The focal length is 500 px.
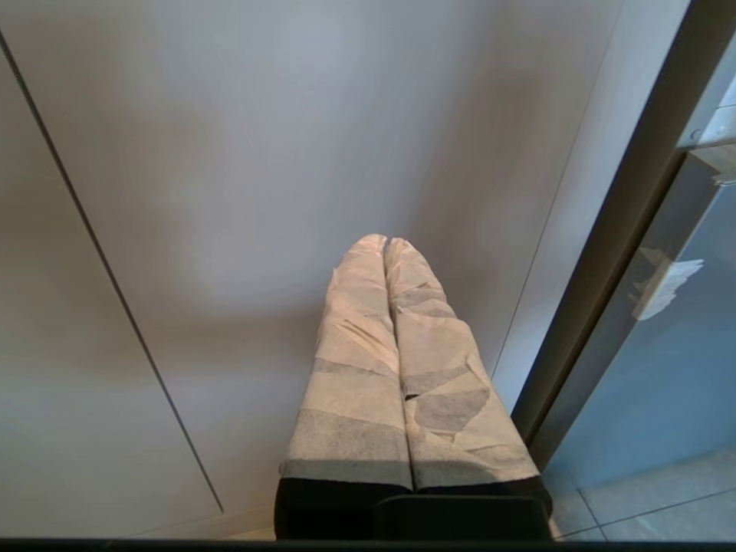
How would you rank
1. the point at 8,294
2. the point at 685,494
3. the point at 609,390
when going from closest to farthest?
1. the point at 8,294
2. the point at 609,390
3. the point at 685,494

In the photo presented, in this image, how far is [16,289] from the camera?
1.340ft

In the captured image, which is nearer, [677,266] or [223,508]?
[677,266]

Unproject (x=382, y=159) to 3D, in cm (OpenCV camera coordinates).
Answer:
(1.1, -10.1, 43.6)

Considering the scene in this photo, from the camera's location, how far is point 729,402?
0.89 m

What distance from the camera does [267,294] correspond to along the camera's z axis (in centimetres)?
50.4

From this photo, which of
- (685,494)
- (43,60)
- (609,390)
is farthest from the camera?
(685,494)

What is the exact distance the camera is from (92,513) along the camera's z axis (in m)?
0.71

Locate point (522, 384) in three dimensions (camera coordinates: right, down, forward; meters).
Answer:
(0.244, 0.173, 0.809)

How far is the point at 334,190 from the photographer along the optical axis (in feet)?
1.45

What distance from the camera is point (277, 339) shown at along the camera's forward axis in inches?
21.88

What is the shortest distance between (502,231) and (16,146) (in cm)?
44.3

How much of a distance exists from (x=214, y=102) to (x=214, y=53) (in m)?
0.04

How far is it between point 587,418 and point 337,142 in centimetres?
59.7

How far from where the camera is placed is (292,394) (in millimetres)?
637

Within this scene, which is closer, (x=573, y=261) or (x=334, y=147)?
(x=334, y=147)

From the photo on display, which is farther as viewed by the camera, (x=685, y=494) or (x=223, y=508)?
(x=685, y=494)

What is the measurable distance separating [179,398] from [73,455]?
160 mm

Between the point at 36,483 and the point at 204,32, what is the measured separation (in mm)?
604

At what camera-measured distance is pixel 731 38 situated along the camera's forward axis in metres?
0.44

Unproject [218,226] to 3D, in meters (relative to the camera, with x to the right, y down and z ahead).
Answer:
(-0.132, -0.043, 0.431)

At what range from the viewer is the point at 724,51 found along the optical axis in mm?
448

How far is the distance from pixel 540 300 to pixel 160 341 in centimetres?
46.2
